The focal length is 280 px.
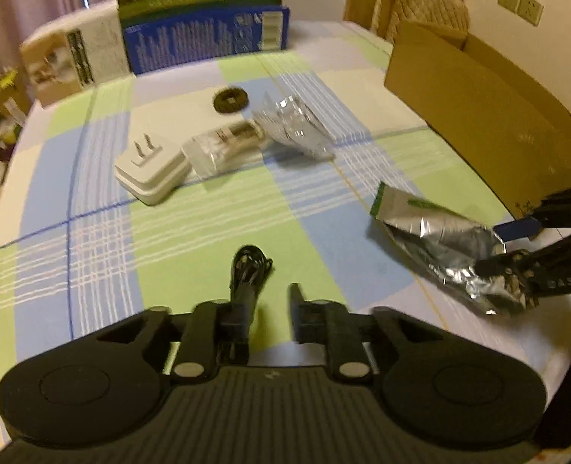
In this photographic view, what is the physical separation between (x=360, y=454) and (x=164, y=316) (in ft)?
0.242

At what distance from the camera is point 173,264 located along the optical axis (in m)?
0.218

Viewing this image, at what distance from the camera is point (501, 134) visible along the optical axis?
251 mm

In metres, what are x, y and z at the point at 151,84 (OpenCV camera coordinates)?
(-0.205, -0.228, 0.359)

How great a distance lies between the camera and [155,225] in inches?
9.27

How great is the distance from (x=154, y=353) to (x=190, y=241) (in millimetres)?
168

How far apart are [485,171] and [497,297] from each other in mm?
200

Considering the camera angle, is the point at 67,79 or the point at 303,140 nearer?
the point at 303,140

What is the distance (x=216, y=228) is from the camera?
24.0cm

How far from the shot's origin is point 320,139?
265mm

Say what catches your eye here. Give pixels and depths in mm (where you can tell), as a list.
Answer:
- crumpled wrapper (295, 129): 258 mm
- dark ring (231, 100)
- clear packet (227, 146)
- black cable (248, 272)
- blue box (204, 38): 370 mm
- white plug (149, 170): 231 mm

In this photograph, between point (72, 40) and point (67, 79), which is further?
point (67, 79)

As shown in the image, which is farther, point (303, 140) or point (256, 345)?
point (303, 140)

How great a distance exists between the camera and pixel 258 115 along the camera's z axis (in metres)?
0.273

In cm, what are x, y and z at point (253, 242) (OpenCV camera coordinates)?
(-2.7, 0.9, 23.6)

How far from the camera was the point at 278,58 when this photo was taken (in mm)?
427

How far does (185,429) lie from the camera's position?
0.041 meters

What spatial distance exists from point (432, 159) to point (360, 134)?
100mm
